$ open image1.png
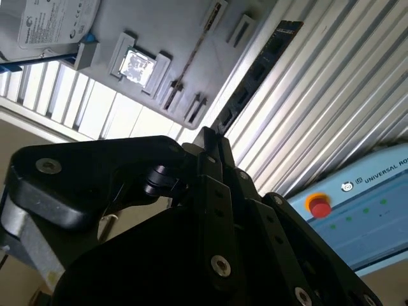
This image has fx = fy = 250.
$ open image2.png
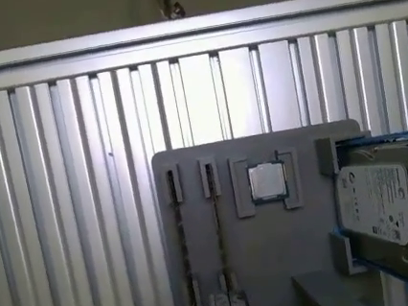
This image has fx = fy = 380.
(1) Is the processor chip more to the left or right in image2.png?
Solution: Right.
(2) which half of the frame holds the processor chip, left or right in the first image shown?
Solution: Left.
